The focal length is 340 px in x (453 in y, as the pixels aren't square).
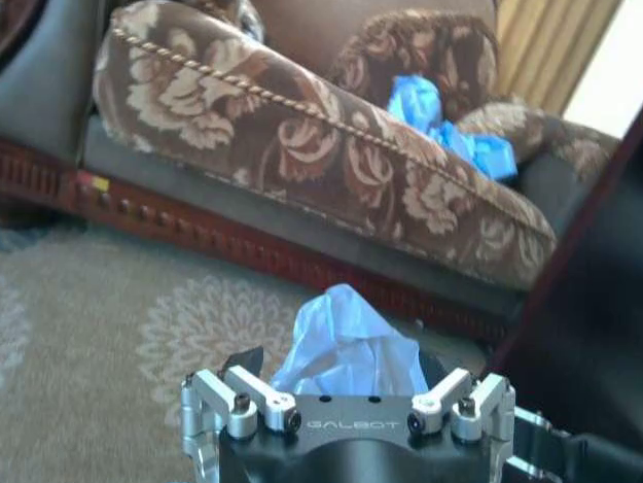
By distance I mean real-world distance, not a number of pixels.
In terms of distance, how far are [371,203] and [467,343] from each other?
769 mm

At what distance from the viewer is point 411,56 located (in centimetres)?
137.8

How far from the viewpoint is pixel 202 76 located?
635mm

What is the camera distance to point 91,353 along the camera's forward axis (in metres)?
0.61

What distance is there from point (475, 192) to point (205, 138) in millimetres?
695

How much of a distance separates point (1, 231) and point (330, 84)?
2.449 ft

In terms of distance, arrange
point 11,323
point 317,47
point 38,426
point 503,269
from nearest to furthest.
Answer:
point 38,426 < point 11,323 < point 503,269 < point 317,47

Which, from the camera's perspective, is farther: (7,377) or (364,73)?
(364,73)

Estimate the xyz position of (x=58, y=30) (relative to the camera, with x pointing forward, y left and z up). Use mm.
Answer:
(606, 471, 283)

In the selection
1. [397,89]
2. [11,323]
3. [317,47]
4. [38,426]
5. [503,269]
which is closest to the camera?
[38,426]

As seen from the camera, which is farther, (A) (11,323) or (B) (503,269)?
(B) (503,269)

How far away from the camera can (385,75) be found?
1.32 m

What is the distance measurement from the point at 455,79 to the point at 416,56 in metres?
0.22

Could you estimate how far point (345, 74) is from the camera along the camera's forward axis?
1312 millimetres

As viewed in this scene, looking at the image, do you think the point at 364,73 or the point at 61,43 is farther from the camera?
the point at 364,73

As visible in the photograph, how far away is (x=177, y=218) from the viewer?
2.561 feet

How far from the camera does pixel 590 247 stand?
1.987 ft

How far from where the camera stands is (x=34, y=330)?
23.57 inches

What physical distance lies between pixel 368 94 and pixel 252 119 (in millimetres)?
749

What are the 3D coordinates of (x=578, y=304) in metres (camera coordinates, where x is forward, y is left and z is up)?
(0.621, -0.485, -0.089)

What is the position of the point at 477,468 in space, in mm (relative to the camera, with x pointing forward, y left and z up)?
(115, -55, -59)

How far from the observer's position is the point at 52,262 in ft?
2.36

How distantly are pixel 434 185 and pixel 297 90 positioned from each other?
39.0 centimetres
